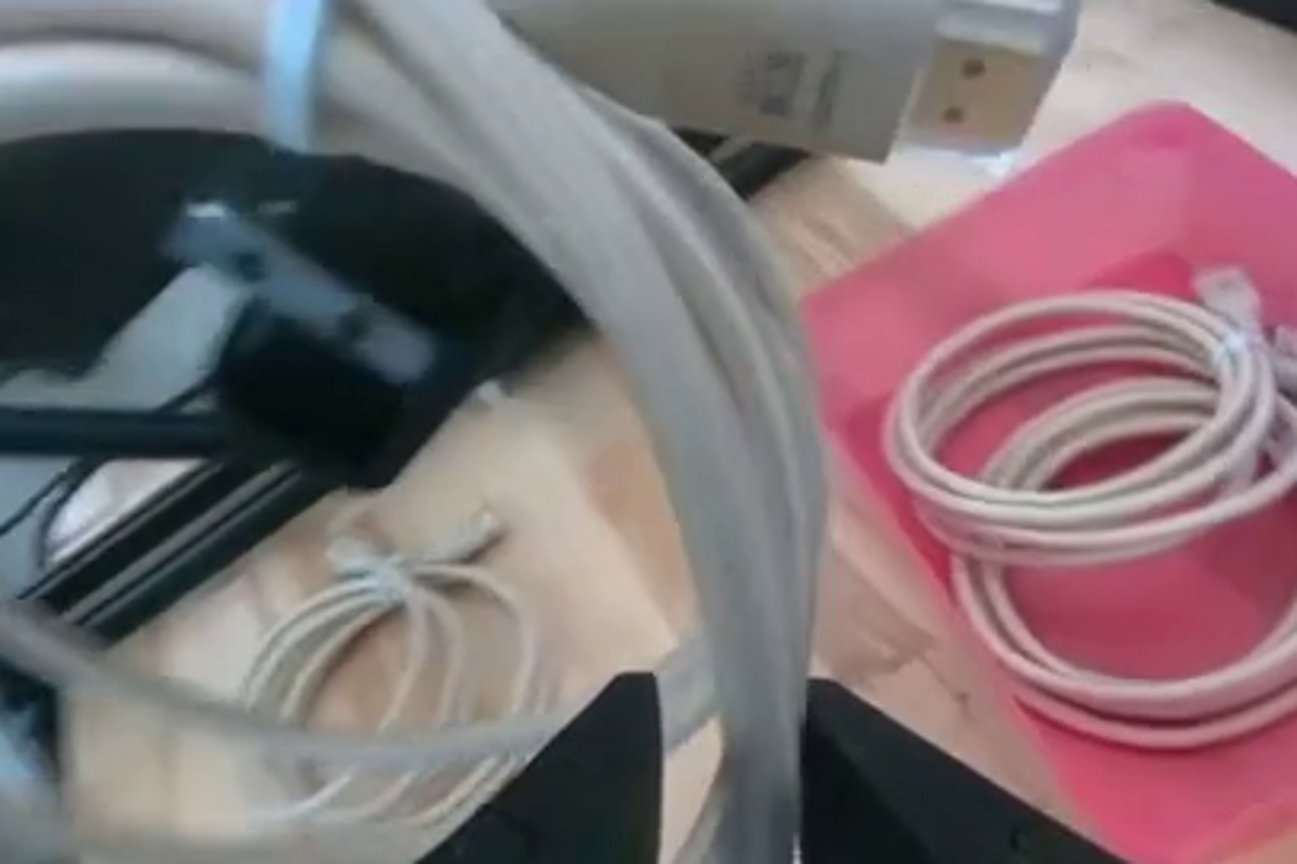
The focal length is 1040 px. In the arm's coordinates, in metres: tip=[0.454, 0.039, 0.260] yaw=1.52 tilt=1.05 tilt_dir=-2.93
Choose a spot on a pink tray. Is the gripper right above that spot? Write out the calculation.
Pink tray: at (1161, 199)
Where the gripper would land: (729, 717)
Gap right in the picture ≈ 0.123 m
Gap up in the picture ≈ 0.318 m
Picture right, in the arm's axes = (cos(yaw), sin(yaw)) = (cos(1.52), sin(1.52)) = (0.051, 0.999)
Picture up, in the arm's axes = (-sin(yaw), cos(yaw)) = (-0.999, 0.051)
Move = gap right × picture right + gap up × picture up = 0.123 × (0.051, 0.999) + 0.318 × (-0.999, 0.051) = (-0.311, 0.139) m
New position = tip + move = (0.454, 0.039) + (-0.311, 0.139) = (0.143, 0.178) m
Length of the move = √((-0.311)² + 0.139²) = 0.341 m
Lined up (within 0.02 m)? 0.341 ≥ 0.02, so no
